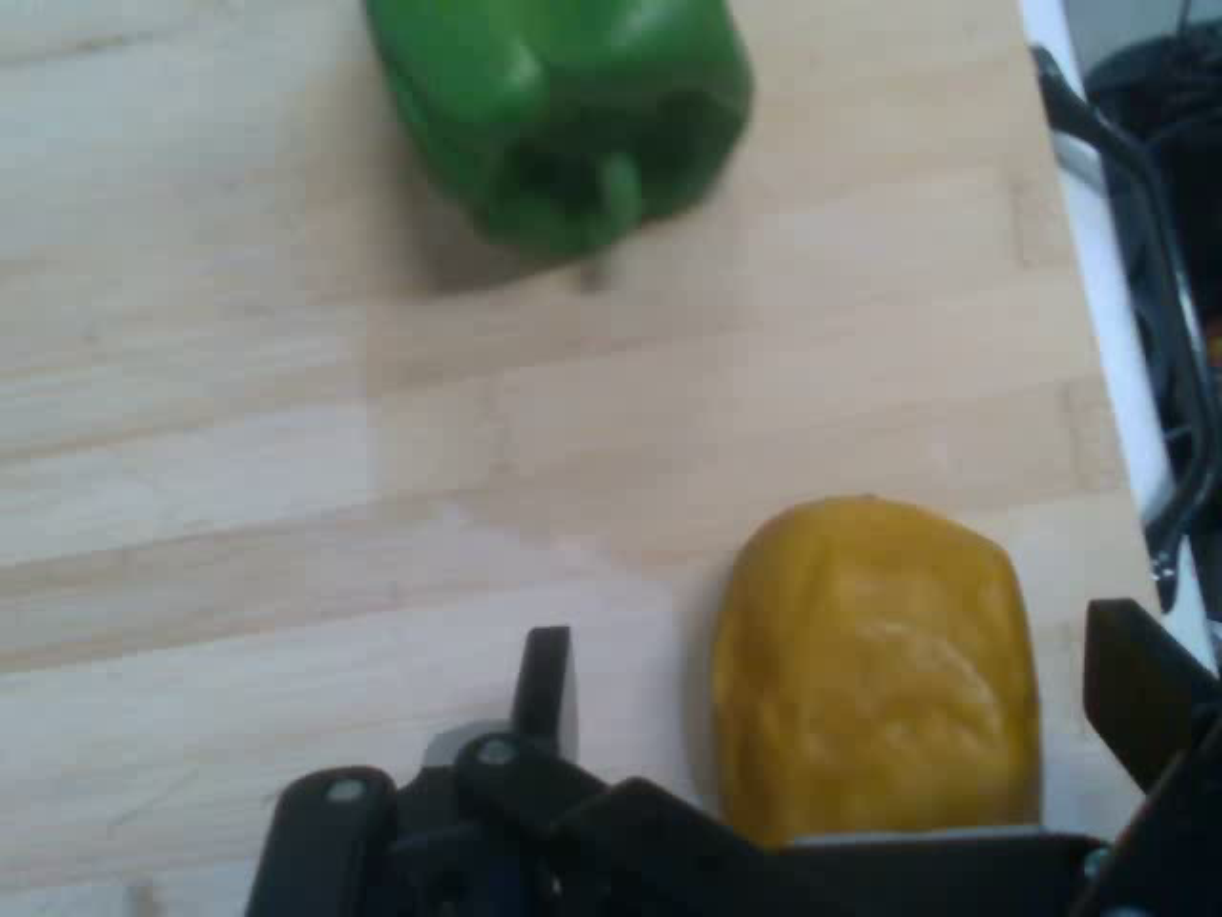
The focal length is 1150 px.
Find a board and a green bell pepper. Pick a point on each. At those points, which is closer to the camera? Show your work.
Board: at (230, 478), depth ≈ 25.9 cm
Green bell pepper: at (558, 106), depth ≈ 20.5 cm
Depths: 20.5 < 25.9
Answer: green bell pepper
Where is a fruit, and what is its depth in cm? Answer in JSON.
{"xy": [879, 648], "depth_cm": 19.7}
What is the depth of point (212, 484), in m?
0.259
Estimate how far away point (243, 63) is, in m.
0.271
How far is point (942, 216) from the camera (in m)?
0.249
